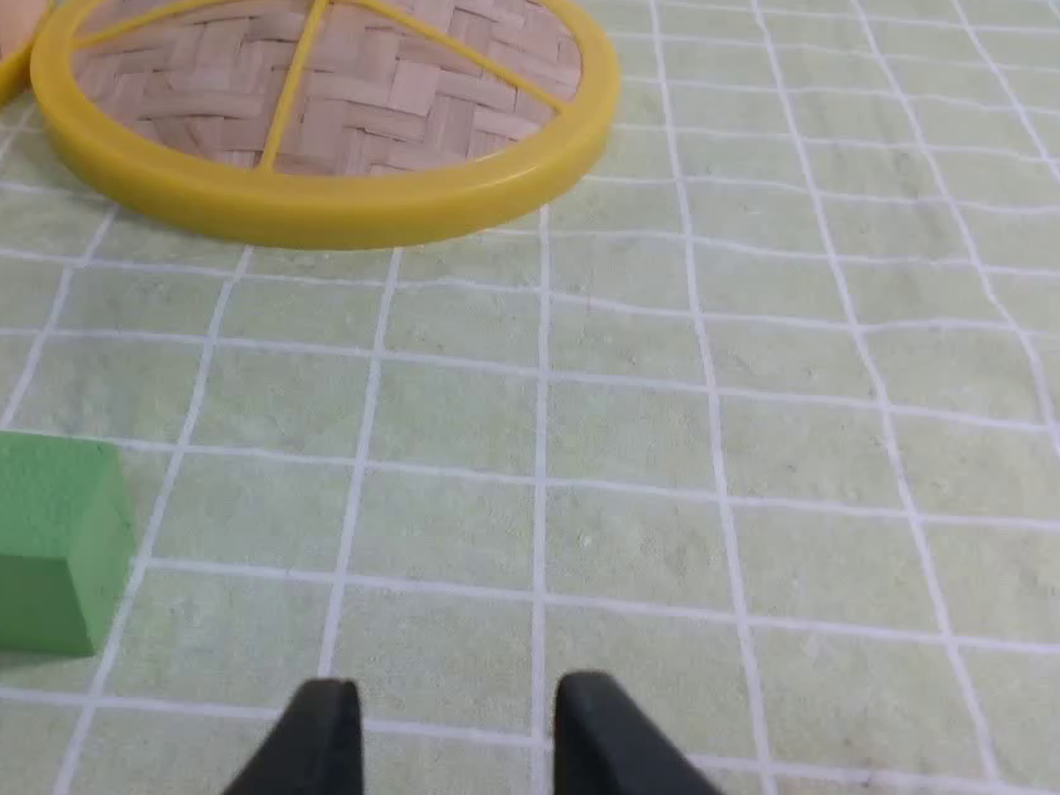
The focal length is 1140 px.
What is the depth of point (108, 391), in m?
0.316
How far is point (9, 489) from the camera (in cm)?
24.2
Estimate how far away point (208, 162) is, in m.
0.372
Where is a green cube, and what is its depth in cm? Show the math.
Location: (22, 539)
Edges: (10, 650), (32, 434)
Apparent size = √((32 - 10)² + (650 - 434)²) = 217 px
Physical size ≈ 4.8 cm
Distance from the camera = focal length · physical size / apparent size = 1140 · 4.8 / 217 = 25.2 cm
